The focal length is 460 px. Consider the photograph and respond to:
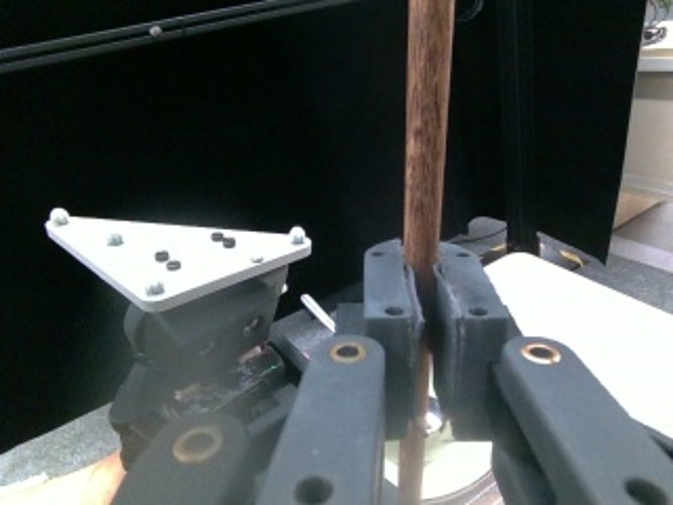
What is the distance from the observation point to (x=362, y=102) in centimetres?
138.2

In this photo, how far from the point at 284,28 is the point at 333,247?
0.663m

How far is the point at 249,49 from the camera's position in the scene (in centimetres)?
117.8

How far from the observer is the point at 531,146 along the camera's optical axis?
4.944ft

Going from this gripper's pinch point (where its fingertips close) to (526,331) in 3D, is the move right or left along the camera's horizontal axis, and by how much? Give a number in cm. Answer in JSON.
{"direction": "right", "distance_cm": 20.0}

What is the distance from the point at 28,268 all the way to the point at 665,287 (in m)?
1.882

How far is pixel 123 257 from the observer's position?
0.161 meters

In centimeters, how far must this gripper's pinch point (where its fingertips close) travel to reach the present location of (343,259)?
145.0

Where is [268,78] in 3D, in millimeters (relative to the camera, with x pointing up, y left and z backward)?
(460, 177, -1226)

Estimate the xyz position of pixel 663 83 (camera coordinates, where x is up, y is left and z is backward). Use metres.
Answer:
(0.540, -1.040, -1.356)

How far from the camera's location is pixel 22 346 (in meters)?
1.182

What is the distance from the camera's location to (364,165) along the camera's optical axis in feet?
4.797

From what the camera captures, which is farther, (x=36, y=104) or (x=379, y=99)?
(x=379, y=99)

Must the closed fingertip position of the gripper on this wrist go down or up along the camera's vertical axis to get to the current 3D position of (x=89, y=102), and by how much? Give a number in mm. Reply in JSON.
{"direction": "up", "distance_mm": 342}

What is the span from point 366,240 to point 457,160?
1.531 ft

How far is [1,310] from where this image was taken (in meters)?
1.131

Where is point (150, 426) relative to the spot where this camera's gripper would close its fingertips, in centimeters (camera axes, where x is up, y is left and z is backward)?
(-5.4, 8.3, -5.4)

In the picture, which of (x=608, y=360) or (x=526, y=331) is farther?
(x=526, y=331)

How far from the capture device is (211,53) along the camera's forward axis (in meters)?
1.142

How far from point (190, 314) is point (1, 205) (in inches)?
44.53

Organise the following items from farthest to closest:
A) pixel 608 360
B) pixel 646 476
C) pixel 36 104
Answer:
pixel 36 104 → pixel 608 360 → pixel 646 476

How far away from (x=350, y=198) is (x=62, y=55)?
32.24 inches

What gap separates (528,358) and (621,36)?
137.7 cm

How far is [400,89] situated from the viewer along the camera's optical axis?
1.427 meters

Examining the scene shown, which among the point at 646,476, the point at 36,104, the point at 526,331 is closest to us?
the point at 646,476

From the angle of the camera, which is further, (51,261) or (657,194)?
(657,194)

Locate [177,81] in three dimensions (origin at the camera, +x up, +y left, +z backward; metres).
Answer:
(0.413, 0.378, -1.130)
